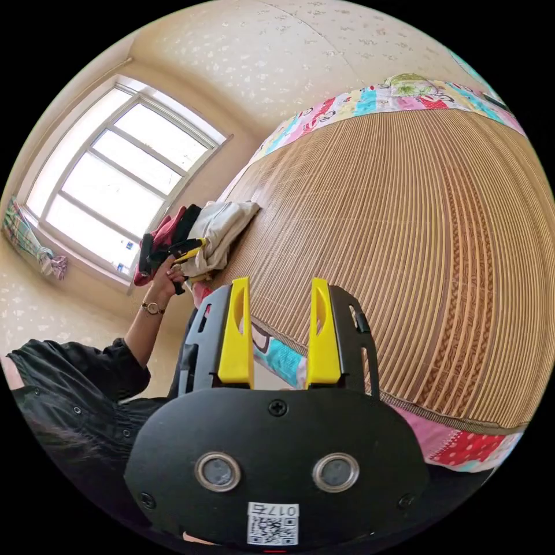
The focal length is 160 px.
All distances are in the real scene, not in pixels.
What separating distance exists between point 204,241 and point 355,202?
1.428ft

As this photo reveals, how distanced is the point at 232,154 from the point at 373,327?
2.113 m

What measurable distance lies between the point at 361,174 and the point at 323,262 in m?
0.240

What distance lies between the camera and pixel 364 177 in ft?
0.906

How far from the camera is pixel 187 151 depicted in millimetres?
1381

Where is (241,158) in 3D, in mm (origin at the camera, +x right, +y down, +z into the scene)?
(-412, -1463, 1528)

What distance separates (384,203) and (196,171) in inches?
74.11

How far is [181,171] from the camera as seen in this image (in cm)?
140.3

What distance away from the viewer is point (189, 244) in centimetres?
45.5

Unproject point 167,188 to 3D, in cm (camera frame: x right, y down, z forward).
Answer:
(-125.2, -109.7, 141.7)

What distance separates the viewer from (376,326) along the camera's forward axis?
0.571ft

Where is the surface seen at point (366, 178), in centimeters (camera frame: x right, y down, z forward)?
(19.5, -22.9, 27.4)

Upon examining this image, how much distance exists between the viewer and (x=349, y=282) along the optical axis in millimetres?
220

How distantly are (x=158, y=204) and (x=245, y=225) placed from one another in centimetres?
166.9

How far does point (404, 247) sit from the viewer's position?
0.590ft

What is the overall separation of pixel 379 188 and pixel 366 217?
0.083m

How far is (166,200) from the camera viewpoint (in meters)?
1.390

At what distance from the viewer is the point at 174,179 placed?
141.6 cm
